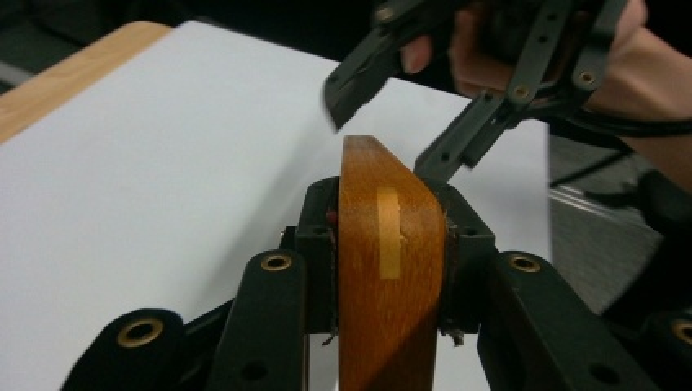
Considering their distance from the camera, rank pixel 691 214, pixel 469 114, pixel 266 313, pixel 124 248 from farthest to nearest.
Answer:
pixel 691 214, pixel 124 248, pixel 469 114, pixel 266 313

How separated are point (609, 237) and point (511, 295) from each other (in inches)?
58.05

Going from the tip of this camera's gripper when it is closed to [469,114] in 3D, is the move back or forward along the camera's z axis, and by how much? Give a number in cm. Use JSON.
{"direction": "forward", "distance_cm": 2.1}

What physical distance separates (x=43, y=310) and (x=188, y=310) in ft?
0.307

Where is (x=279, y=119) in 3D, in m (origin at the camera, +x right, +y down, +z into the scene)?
(-0.072, -0.083, 0.384)

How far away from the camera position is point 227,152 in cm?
34.5

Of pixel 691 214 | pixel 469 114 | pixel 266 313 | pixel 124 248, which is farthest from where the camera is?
pixel 691 214

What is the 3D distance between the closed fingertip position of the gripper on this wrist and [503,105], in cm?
6.8

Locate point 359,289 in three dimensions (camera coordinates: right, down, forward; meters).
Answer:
(0.003, 0.020, 0.075)

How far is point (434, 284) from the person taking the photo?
0.247 feet

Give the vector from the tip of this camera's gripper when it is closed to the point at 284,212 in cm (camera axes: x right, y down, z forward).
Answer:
(-6.3, 1.3, 19.7)

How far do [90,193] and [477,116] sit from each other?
315 mm

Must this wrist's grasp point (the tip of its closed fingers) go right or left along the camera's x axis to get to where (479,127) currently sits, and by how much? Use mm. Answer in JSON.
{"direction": "right", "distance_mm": 40}

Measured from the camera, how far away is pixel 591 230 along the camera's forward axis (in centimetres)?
124.1

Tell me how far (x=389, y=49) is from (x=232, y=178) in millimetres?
209

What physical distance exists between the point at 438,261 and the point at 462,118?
0.077 metres

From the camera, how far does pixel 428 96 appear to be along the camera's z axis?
1.437 feet

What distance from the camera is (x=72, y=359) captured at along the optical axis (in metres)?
0.221

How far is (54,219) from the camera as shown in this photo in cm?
27.9

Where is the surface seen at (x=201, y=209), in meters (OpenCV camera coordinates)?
(-0.123, 0.012, 0.301)

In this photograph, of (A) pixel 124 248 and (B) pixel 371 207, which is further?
(A) pixel 124 248

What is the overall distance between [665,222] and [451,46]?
12.74 inches

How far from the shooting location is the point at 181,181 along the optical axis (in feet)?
1.038

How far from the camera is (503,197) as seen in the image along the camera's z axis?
1.141 feet

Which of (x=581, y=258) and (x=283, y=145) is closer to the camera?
(x=283, y=145)

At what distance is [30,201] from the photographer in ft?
0.940

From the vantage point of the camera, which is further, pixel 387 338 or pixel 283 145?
pixel 283 145
